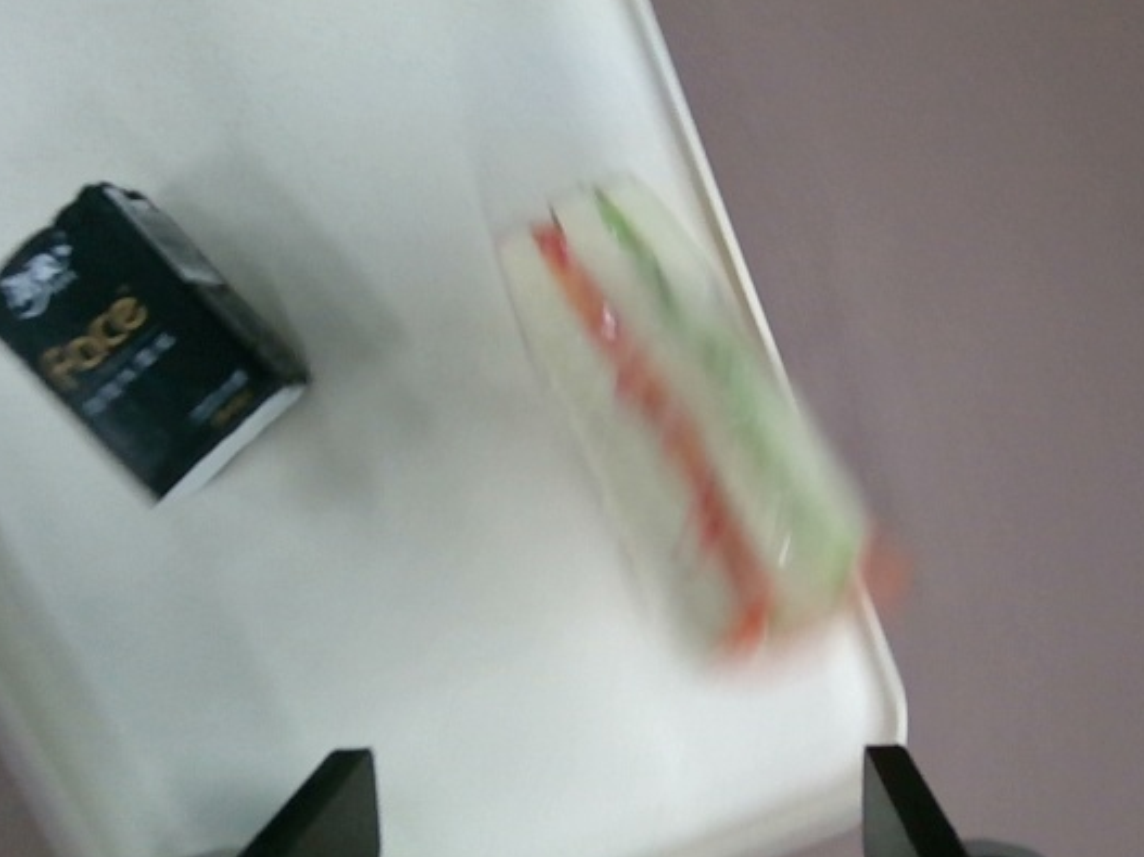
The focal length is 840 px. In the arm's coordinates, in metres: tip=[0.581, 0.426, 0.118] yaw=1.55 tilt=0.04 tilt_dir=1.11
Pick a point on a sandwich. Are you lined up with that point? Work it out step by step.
Sandwich: pixel (684, 448)
Going straight down, the gripper lands at: (639, 577)
Offset right in the image ≈ 0.016 m
Offset up in the image ≈ 0.043 m
Image right, in the arm's axes = (cos(yaw), sin(yaw)) = (cos(1.55), sin(1.55)) = (0.021, 1.000)
Image up, in the arm's axes = (-sin(yaw), cos(yaw)) = (-1.000, 0.021)
Move = offset right × image right + offset up × image up = 0.016 × (0.021, 1.000) + 0.043 × (-1.000, 0.021) = (-0.043, 0.017) m
New position = tip + move = (0.581, 0.426) + (-0.043, 0.017) = (0.538, 0.443) m
Distance to move = √((-0.043)² + 0.017²) = 0.046 m
Lined up (within 0.02 m)? 0.046 ≥ 0.02, so no
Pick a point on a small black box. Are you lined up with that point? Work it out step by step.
Small black box: pixel (137, 339)
Going straight down, the gripper lands at: (639, 577)
Offset right in the image ≈ -0.136 m
Offset up in the image ≈ 0.080 m
Image right, in the arm's axes = (cos(yaw), sin(yaw)) = (cos(1.55), sin(1.55)) = (0.021, 1.000)
Image up, in the arm's axes = (-sin(yaw), cos(yaw)) = (-1.000, 0.021)
Move = offset right × image right + offset up × image up = -0.136 × (0.021, 1.000) + 0.080 × (-1.000, 0.021) = (-0.083, -0.134) m
New position = tip + move = (0.581, 0.426) + (-0.083, -0.134) = (0.498, 0.292) m
Distance to move = √((-0.083)² + (-0.134)²) = 0.158 m
Lined up (within 0.02 m)? 0.158 ≥ 0.02, so no
